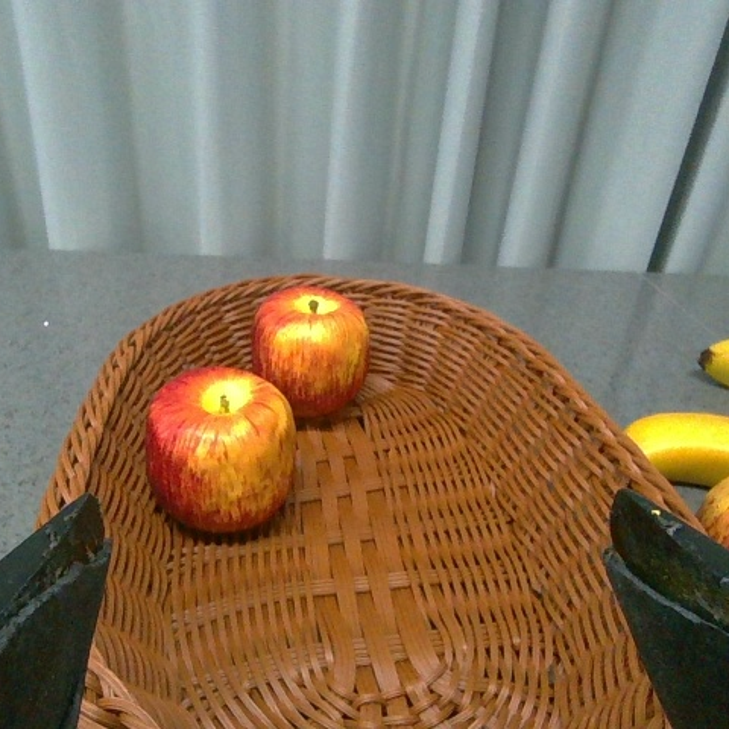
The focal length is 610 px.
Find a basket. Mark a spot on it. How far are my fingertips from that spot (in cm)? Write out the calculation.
Where the fingertips would meet: at (344, 501), depth ~ 10.2 cm
Basket: at (424, 585), depth ~ 26.0 cm
Forward = object depth - fingertip depth = 26.0 - 10.2 = 15.8 cm
Right of the fingertips ~ 4.9 cm
Down from the fingertips ~ 7.0 cm
Distance = sqrt(forward**2 + right**2 + down**2) = sqrt(15.8**2 + 4.9**2 + 7.0**2) = 18.0 cm
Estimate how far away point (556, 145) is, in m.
0.59
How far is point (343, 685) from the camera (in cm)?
22.1
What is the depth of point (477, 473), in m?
0.33
